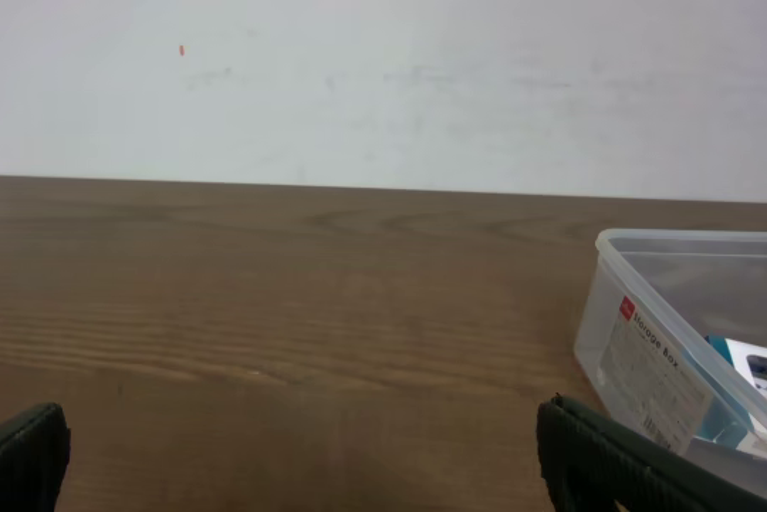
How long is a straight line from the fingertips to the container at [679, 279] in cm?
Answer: 36.2 centimeters from the fingertips.
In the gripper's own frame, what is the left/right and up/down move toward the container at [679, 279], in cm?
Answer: Go 26.7 centimeters to the right and 8.8 centimeters down.
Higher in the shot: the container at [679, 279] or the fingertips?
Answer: In the shot, the container at [679, 279] appears higher than the fingertips.
